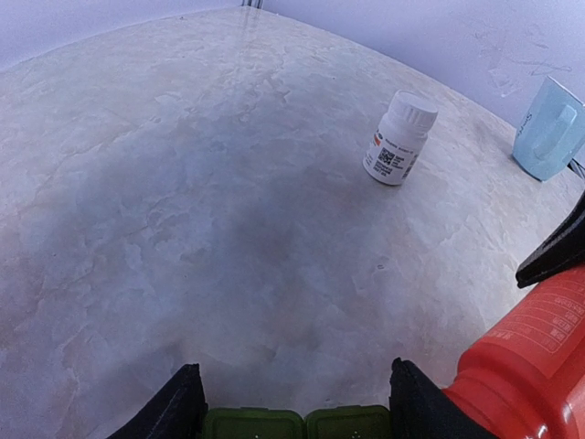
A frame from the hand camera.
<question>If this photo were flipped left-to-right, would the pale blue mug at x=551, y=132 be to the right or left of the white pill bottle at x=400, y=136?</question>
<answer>Left.</answer>
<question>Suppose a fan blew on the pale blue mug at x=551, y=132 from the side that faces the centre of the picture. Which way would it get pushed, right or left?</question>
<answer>Right.</answer>
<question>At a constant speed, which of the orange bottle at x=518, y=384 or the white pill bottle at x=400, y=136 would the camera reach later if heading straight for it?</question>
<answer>The white pill bottle.</answer>
